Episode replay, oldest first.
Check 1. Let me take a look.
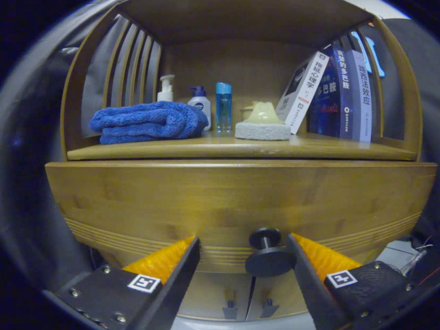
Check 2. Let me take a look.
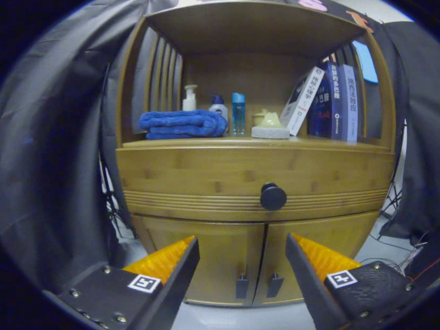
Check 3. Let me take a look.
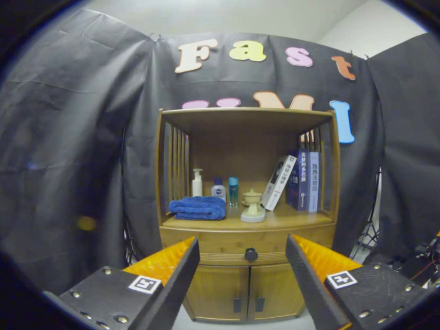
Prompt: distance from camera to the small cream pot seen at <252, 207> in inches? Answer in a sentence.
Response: The depth of the small cream pot seen at <252, 207> is 20.6 inches.

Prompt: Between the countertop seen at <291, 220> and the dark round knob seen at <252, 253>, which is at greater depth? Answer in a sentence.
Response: Of the countertop seen at <291, 220> and the dark round knob seen at <252, 253>, the one sitting further away is the countertop.

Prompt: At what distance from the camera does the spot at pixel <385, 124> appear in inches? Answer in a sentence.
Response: The distance between the camera and the spot at pixel <385, 124> comes out to 31.8 inches.

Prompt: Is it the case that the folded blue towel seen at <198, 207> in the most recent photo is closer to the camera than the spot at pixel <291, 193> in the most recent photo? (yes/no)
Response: Yes

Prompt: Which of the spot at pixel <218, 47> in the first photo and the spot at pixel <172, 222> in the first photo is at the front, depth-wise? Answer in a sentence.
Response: In the depth comparison of the spot at pixel <218, 47> in the first photo and the spot at pixel <172, 222> in the first photo, the closer one is the spot at pixel <172, 222> in the first photo.

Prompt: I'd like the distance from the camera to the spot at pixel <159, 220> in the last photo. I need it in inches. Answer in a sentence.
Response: Seen from the camera, the spot at pixel <159, 220> in the last photo lies at a depth of 18.7 inches.

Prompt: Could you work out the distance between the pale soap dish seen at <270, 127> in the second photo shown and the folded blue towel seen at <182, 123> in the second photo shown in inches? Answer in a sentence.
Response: Taking depth into account, the pale soap dish seen at <270, 127> in the second photo shown and the folded blue towel seen at <182, 123> in the second photo shown are 6.4 inches apart.

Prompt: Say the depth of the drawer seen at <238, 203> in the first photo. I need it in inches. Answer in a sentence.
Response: Relative to the camera, the drawer seen at <238, 203> in the first photo sits at a depth of 5.2 inches.

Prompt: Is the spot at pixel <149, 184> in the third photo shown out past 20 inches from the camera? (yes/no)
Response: Yes

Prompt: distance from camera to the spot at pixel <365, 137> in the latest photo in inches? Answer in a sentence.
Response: By my estimate, the spot at pixel <365, 137> in the latest photo is 31.9 inches from the camera.

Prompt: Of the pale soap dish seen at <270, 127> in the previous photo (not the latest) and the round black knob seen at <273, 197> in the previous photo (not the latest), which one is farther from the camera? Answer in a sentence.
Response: Between the round black knob seen at <273, 197> in the previous photo (not the latest) and the pale soap dish seen at <270, 127> in the previous photo (not the latest), the more distant from the lens is the pale soap dish.

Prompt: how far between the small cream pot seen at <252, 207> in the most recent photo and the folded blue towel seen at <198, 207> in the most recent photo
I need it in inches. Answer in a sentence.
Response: Going straight from the small cream pot seen at <252, 207> in the most recent photo to the folded blue towel seen at <198, 207> in the most recent photo covers 6.7 inches.

